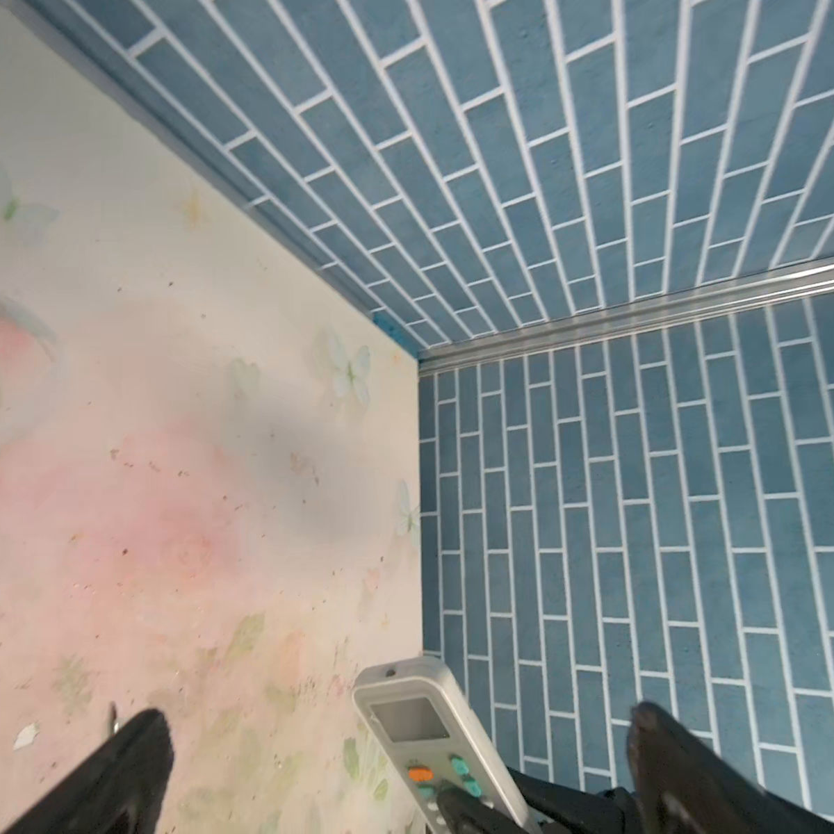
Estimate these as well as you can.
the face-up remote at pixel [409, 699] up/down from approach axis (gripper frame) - 4 inches down
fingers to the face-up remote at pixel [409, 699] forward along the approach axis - 3 inches
